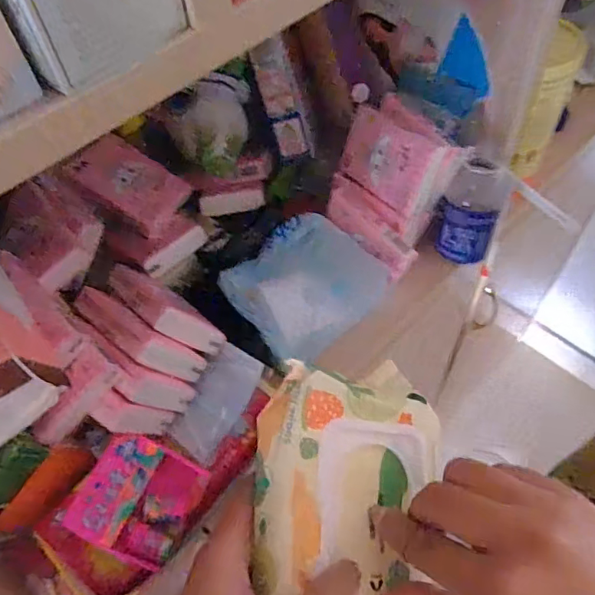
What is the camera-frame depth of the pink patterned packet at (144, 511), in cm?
39.5
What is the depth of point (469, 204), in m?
0.50
